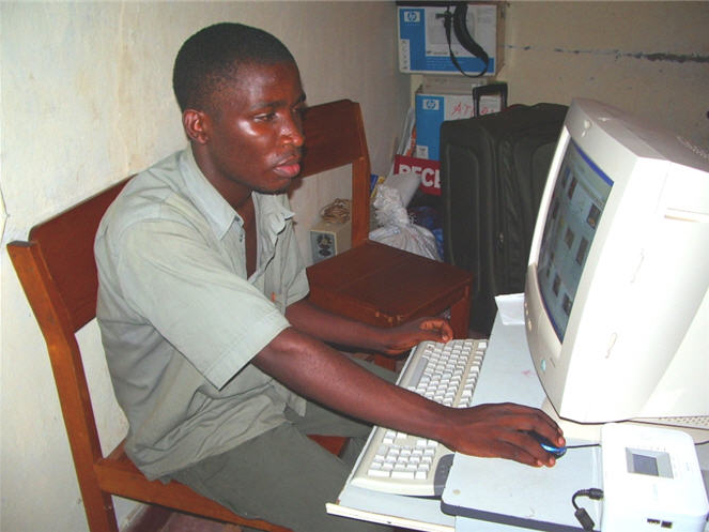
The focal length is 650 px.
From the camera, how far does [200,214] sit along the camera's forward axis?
1145 millimetres

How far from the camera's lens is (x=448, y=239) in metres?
2.35

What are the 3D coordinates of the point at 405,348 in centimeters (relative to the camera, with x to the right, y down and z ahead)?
(11, 18, 142)

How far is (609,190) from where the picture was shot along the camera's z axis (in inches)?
32.8

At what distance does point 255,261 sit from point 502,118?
3.83 ft

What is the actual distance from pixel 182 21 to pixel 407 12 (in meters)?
1.82

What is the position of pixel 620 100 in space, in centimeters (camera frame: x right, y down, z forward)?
(139, -87, 338)

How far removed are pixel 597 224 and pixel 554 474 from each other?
0.37 m

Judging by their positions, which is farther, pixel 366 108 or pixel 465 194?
pixel 366 108

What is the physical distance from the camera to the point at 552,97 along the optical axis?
137 inches

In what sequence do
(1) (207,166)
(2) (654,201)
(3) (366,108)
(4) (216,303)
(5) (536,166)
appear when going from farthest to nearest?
1. (3) (366,108)
2. (5) (536,166)
3. (1) (207,166)
4. (4) (216,303)
5. (2) (654,201)

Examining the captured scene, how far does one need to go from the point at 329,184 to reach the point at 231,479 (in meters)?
1.58

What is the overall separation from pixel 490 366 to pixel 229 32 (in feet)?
2.49

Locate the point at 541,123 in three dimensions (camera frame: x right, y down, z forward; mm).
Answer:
(614, -467, 2121)

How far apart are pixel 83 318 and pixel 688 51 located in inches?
123

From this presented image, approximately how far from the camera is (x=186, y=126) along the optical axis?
3.76ft

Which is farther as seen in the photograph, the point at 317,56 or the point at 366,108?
the point at 366,108

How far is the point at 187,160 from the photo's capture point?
120 centimetres

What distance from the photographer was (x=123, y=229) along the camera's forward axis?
1.03 meters

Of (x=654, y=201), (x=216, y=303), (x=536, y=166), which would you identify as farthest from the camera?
(x=536, y=166)

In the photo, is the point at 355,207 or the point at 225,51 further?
the point at 355,207

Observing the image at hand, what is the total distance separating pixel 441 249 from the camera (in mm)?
2734

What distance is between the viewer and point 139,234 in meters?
1.02
